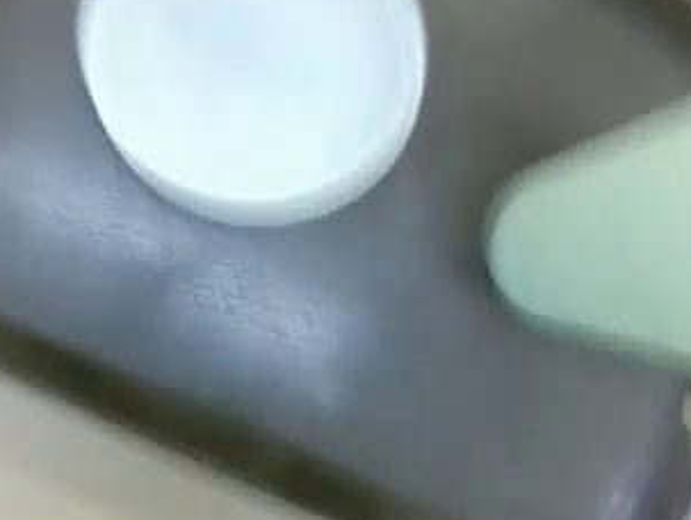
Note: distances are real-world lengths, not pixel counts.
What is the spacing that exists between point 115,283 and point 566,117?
0.206 metres

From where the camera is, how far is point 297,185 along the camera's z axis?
284 mm

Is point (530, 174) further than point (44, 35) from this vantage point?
Yes

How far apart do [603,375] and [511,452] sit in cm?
5.5

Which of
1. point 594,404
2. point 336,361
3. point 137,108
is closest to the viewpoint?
point 137,108

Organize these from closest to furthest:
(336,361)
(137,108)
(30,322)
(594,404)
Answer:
(137,108)
(30,322)
(336,361)
(594,404)

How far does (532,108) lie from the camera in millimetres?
354

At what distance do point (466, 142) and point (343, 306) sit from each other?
3.43 inches

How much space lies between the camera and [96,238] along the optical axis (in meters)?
0.306

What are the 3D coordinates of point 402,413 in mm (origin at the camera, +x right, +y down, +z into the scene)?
(24, 63, 336)

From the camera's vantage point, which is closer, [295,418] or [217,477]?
[217,477]

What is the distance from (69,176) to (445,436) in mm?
185

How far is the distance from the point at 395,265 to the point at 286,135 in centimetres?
7.1

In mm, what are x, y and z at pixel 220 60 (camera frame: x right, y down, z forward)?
(-46, -76, 307)

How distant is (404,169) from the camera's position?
338 mm

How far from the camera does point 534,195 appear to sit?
1.010ft

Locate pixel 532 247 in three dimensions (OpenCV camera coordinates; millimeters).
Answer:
(69, -6, 299)

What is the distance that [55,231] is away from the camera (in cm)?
30.3

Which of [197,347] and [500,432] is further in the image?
[500,432]

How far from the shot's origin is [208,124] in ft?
0.970

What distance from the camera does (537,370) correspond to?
1.151 ft

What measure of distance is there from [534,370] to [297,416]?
4.15 inches

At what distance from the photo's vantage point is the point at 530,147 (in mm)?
352
